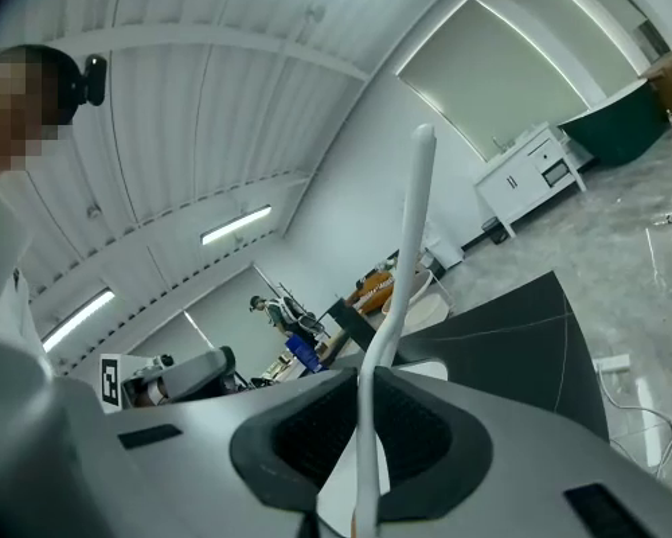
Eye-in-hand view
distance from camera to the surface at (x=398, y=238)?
Estimated at 3.375 metres.
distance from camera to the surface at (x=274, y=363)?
Estimated at 3.929 metres.
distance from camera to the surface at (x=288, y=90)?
Estimated at 1.884 metres.
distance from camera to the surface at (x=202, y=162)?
Estimated at 1.957 metres.
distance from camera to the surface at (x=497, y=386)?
Estimated at 0.186 metres.
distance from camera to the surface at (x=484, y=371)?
Estimated at 0.221 metres.
